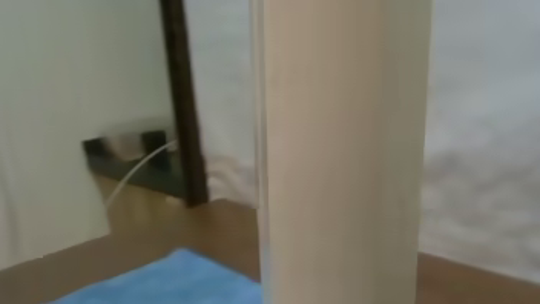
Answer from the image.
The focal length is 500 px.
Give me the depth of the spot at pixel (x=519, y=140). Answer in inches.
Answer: Around 19.6in
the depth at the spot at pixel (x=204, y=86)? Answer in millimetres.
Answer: Around 976mm
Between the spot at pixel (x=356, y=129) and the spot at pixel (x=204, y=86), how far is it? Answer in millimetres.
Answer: Around 928mm
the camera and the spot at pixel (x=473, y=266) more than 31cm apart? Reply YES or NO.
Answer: YES
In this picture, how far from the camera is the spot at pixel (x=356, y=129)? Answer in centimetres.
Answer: Around 6.5cm
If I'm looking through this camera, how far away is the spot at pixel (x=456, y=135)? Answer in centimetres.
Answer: Around 55.9cm
